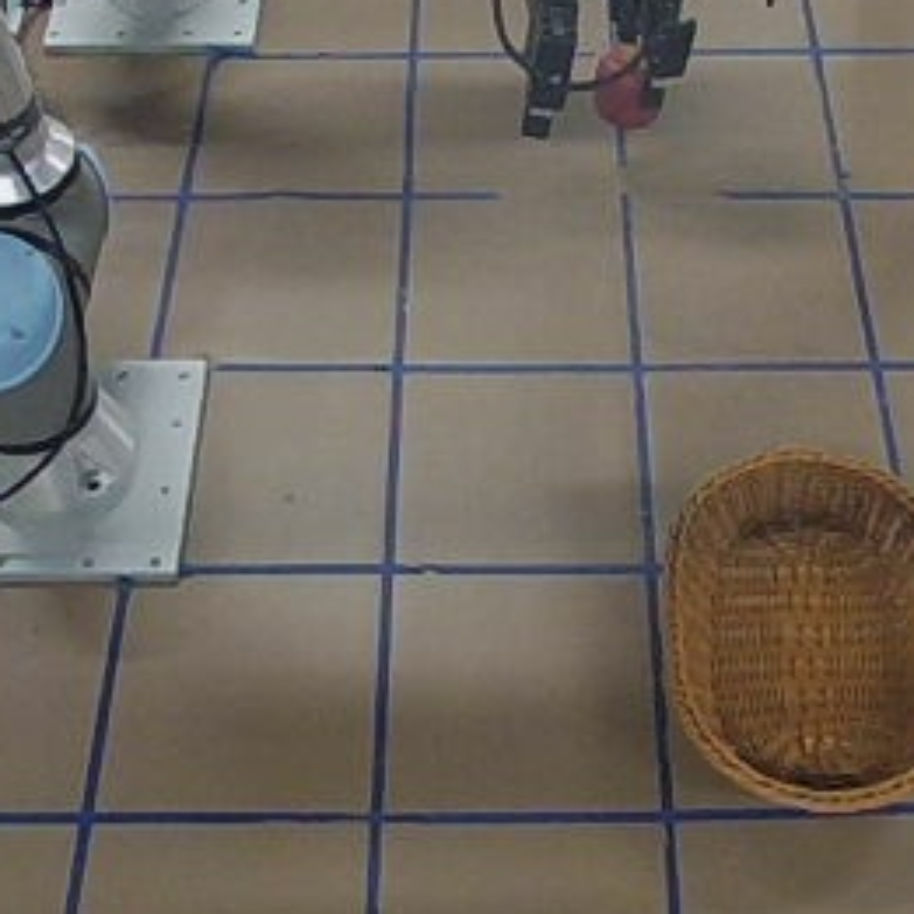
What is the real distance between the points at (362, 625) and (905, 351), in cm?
61.6
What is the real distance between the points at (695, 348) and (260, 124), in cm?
58.3
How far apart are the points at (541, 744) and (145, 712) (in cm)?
34.2
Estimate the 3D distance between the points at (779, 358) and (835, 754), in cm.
44.2
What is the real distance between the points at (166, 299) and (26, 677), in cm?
44.8
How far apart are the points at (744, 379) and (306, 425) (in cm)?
43.7
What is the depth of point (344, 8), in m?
1.579
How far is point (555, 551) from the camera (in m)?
1.190
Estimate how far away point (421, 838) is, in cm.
105.2
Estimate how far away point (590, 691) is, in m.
1.117
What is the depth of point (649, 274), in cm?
135.1
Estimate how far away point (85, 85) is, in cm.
150.2
